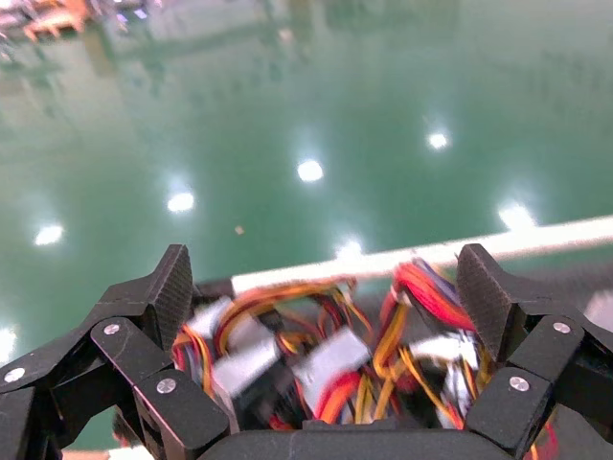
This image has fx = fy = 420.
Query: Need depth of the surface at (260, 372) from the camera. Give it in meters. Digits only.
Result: 0.322
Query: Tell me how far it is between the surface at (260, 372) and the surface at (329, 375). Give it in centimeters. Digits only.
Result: 5.4
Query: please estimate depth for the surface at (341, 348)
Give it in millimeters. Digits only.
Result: 328
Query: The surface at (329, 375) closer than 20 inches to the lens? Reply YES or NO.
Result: YES
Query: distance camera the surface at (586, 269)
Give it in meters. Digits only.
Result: 0.569
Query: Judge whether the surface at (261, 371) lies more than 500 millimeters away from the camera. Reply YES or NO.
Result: NO
